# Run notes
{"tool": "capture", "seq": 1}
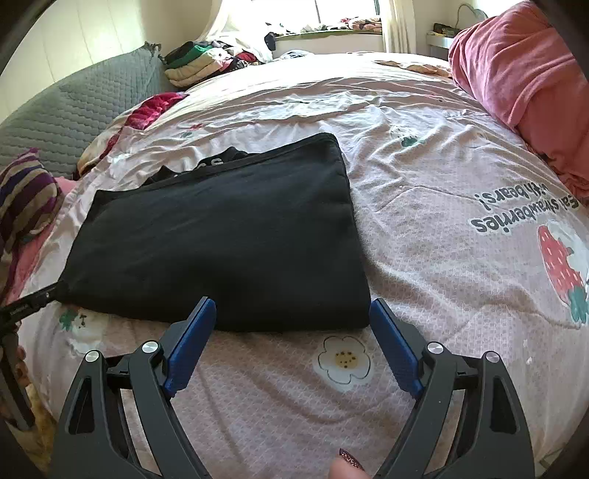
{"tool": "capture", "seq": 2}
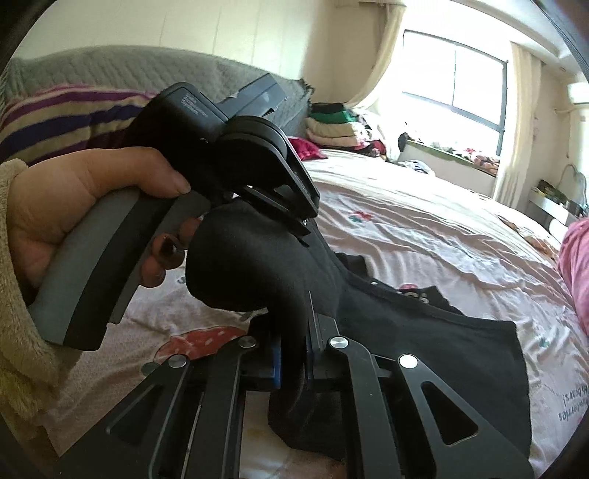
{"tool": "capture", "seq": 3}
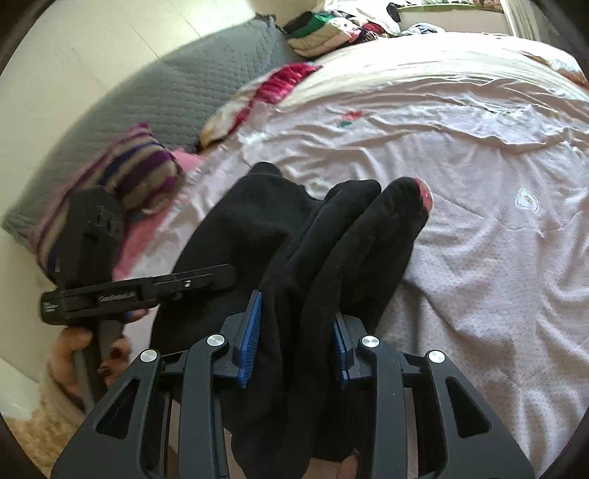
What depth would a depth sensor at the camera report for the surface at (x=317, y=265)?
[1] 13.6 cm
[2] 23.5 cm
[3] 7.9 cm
[1] 13.6 cm
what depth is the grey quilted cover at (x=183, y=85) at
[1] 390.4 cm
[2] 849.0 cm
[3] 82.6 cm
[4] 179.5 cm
[3] 82.6 cm
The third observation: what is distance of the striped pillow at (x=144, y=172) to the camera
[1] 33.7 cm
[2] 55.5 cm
[2] 55.5 cm
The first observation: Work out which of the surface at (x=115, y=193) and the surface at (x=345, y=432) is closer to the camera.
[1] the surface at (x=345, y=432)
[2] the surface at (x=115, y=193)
[1] the surface at (x=345, y=432)
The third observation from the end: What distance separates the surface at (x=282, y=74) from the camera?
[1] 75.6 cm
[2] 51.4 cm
[1] 75.6 cm
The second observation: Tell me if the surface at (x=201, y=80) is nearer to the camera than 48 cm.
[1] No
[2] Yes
[1] No
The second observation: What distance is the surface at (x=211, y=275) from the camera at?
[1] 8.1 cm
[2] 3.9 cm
[1] 8.1 cm
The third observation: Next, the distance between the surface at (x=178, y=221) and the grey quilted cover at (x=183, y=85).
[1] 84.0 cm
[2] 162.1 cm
[1] 84.0 cm
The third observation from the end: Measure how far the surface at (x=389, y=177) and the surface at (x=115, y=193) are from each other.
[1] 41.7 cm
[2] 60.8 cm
[1] 41.7 cm
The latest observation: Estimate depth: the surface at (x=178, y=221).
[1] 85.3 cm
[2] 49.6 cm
[2] 49.6 cm
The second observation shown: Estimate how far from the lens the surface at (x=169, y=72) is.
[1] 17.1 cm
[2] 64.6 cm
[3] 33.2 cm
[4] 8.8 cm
[2] 64.6 cm
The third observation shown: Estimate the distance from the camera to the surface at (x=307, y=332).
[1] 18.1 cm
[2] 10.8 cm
[2] 10.8 cm
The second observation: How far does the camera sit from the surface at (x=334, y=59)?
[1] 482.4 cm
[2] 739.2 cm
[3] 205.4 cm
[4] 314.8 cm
[3] 205.4 cm
